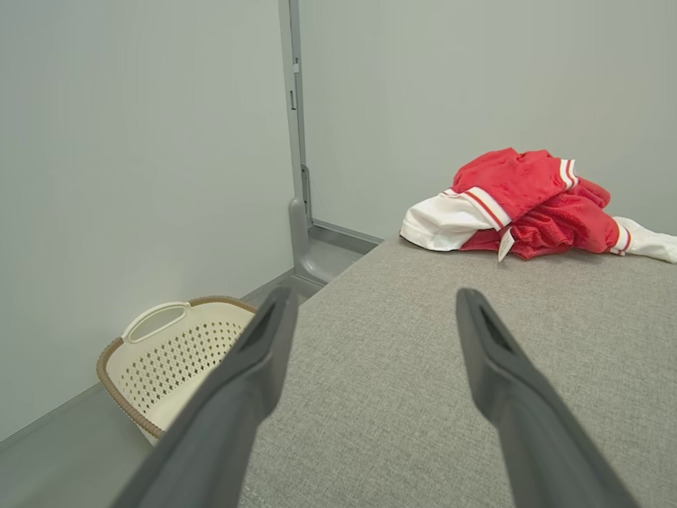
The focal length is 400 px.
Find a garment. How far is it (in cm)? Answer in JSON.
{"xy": [517, 207], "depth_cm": 38.1}
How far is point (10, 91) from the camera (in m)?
0.42
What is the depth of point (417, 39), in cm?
81.0
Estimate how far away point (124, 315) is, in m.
0.61
